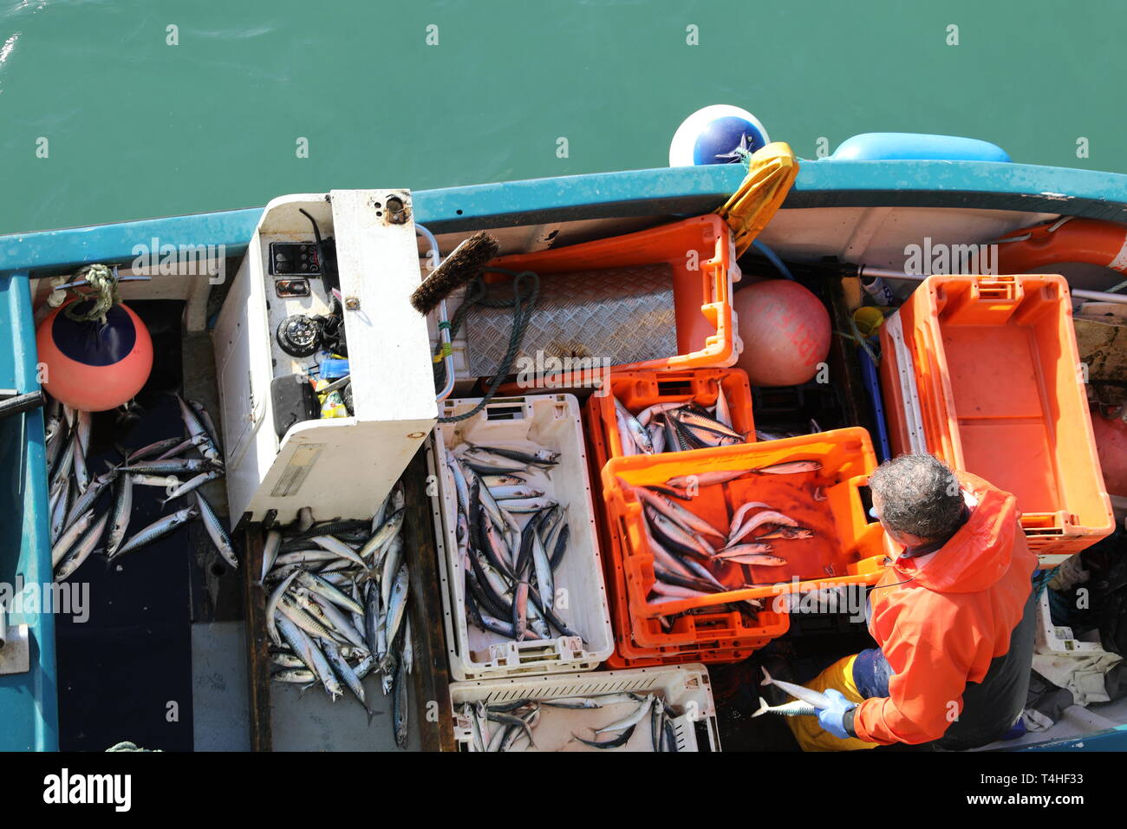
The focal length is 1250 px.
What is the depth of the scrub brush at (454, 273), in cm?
453.9
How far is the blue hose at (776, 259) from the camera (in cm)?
646.5
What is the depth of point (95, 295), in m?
5.105
